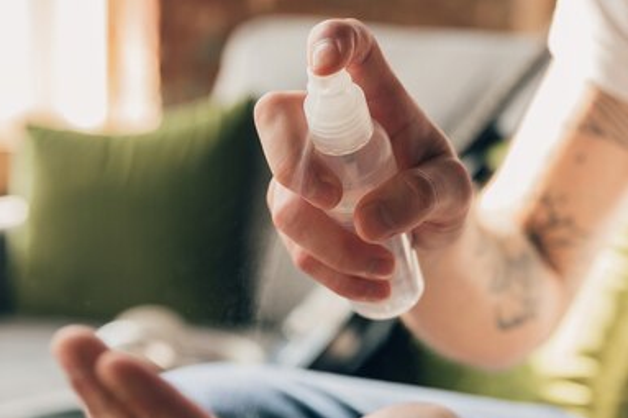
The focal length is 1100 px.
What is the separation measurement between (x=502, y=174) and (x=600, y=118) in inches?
4.1

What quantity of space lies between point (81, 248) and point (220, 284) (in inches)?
9.6

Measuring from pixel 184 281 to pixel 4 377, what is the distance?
343mm

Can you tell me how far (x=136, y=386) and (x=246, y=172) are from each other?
125 cm

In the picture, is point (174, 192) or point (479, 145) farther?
point (174, 192)

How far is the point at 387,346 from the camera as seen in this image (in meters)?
1.13

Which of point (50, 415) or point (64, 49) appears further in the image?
point (64, 49)

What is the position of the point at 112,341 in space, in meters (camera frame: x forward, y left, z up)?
(1.36, 0.25, -0.16)

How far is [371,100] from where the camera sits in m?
0.65

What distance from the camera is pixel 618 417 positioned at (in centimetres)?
110

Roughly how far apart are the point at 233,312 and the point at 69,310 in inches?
12.2

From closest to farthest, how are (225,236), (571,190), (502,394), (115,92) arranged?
1. (571,190)
2. (502,394)
3. (225,236)
4. (115,92)

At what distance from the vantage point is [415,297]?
0.75 m

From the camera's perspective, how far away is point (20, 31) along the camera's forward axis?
2.79 m

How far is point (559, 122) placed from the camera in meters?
0.95

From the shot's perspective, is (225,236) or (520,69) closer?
(520,69)

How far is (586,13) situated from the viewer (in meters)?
0.93

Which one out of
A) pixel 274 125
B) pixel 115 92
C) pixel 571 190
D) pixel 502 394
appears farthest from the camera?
pixel 115 92

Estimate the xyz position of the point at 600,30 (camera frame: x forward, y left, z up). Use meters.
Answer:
(0.92, -0.24, 0.15)

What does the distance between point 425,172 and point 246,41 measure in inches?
50.7

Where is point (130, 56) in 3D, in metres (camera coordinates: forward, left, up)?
(2.60, 0.43, 0.35)

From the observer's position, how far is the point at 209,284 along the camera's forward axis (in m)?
1.63

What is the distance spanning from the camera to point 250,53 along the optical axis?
1.85m
